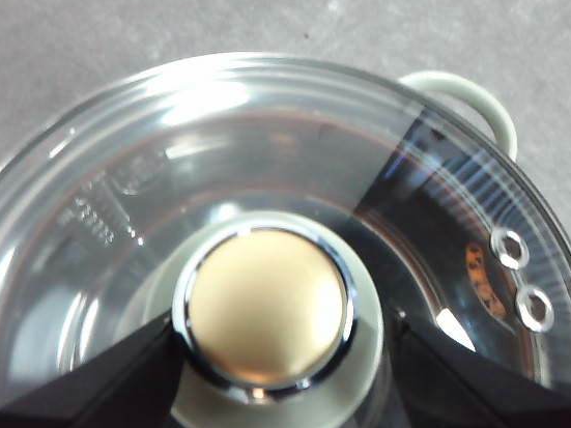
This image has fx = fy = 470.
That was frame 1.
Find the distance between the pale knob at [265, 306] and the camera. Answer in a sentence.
The camera sees the pale knob at [265, 306] at a depth of 115 millimetres.
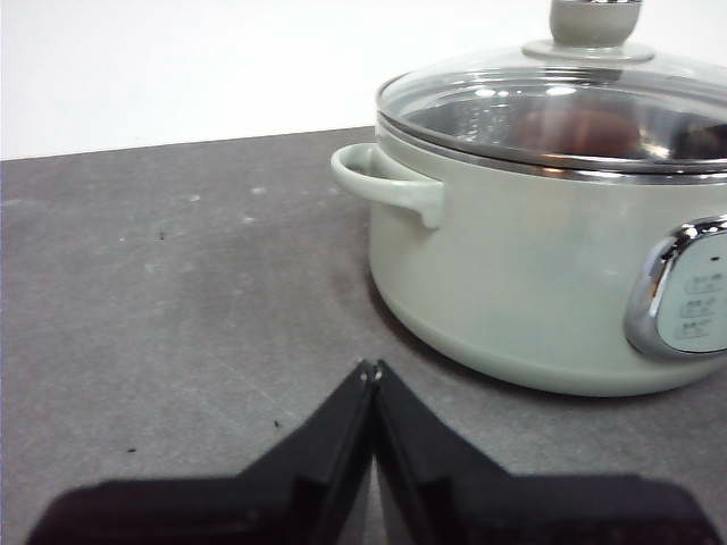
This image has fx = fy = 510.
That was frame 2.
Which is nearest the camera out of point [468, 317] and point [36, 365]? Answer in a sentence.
In the comparison between point [468, 317] and point [36, 365], the closer to the camera is point [468, 317].
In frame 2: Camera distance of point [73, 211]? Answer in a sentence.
Seen from the camera, point [73, 211] lies at a depth of 516 millimetres.
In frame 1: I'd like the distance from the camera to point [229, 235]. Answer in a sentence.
Relative to the camera, point [229, 235] sits at a depth of 122 millimetres.
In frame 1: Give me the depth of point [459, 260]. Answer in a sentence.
The camera's distance to point [459, 260] comes out to 217 millimetres.
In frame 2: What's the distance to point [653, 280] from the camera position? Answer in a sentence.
Point [653, 280] appears at a camera distance of 220 millimetres.
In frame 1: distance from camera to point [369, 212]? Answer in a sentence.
Point [369, 212] has a depth from the camera of 237 millimetres.
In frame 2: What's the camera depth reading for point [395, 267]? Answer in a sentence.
The picture puts point [395, 267] at a depth of 295 millimetres.
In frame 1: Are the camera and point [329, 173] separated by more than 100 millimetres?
Yes.
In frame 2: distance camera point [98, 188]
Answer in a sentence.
Relative to the camera, point [98, 188] sits at a depth of 569 millimetres.
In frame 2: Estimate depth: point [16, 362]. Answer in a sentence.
The z-distance from the camera to point [16, 362] is 318 millimetres.
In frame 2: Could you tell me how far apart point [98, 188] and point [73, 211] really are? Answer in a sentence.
The distance separating point [98, 188] and point [73, 211] is roughly 63 millimetres.
